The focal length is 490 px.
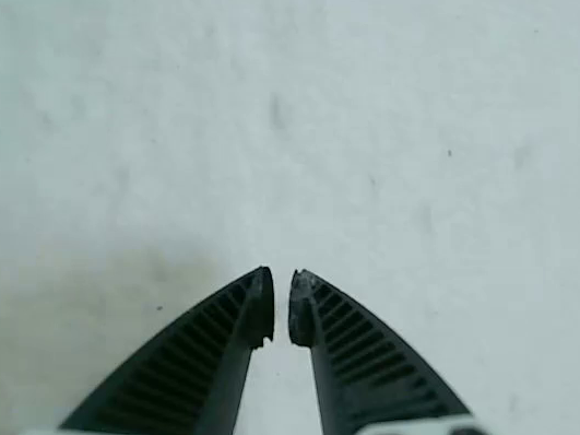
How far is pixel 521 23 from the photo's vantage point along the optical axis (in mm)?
204

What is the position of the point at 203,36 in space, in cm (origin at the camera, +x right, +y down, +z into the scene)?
(-2.7, -5.7, 15.8)

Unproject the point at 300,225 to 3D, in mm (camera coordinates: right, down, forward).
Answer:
(4, 3, 159)

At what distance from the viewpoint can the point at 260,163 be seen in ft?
0.518

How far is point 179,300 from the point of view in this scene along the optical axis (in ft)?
0.470

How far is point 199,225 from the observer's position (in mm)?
148

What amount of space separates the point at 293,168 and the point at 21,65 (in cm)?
8.3

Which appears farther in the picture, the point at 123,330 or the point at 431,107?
the point at 431,107

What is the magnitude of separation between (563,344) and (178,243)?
5.77 inches

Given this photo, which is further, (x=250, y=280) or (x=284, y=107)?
(x=284, y=107)

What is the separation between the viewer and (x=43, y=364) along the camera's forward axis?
13.0cm

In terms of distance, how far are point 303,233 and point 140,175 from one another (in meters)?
0.053

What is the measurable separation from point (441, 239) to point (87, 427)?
132 millimetres

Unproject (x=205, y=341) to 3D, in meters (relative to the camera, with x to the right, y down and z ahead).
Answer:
(-0.017, 0.025, 0.102)

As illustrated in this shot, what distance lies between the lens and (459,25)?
193 mm

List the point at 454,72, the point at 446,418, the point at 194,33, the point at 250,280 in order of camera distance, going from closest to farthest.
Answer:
the point at 446,418
the point at 250,280
the point at 194,33
the point at 454,72

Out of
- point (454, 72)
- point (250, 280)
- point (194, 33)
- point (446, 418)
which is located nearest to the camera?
point (446, 418)

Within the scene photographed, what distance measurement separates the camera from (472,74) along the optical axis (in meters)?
0.191

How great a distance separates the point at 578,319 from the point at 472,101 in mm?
93

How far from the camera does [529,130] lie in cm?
19.6

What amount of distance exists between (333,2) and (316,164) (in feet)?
0.195

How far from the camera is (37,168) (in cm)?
13.7

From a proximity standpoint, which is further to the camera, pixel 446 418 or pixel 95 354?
pixel 95 354
